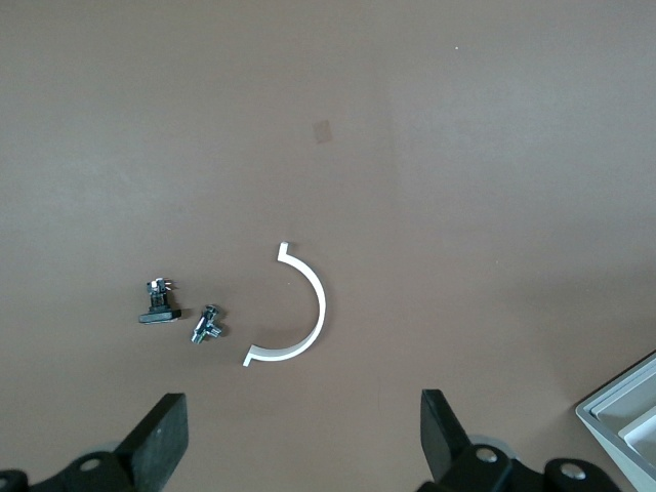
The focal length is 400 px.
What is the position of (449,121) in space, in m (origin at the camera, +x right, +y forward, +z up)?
(0.166, 0.556, 0.181)

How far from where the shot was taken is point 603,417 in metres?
0.575

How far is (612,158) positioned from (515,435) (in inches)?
17.22

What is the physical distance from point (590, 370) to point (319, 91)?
579 millimetres

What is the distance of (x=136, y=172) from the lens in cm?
58.0

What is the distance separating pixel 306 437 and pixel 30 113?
2.096 feet

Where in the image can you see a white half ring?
[322,306]

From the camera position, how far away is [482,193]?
0.568 meters

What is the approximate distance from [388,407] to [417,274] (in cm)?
21.5

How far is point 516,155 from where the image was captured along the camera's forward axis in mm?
559

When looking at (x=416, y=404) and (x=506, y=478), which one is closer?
(x=506, y=478)

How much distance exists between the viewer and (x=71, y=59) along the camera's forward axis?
22.05 inches

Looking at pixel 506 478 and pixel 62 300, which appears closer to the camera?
pixel 506 478

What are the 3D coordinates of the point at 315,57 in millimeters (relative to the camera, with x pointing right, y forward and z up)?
(-22, 550, 268)

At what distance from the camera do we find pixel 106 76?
56.2cm

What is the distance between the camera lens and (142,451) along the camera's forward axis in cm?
11.6

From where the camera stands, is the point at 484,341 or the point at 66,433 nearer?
the point at 484,341

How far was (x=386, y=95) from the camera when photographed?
1.817 ft
